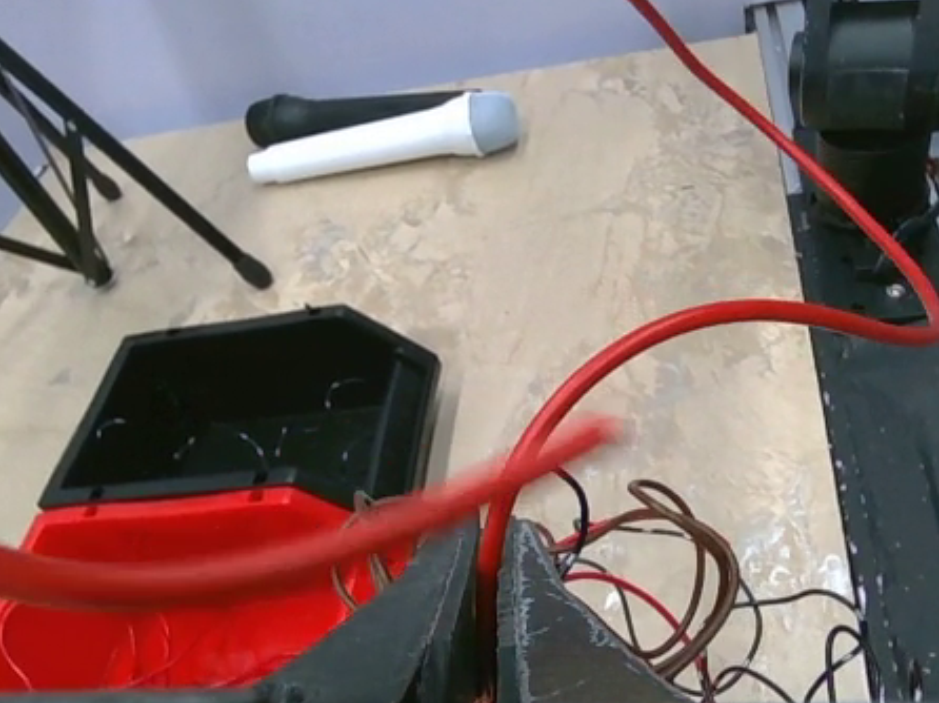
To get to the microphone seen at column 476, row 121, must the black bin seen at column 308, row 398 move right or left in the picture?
right
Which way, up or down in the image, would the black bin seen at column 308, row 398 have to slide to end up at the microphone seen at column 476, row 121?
up
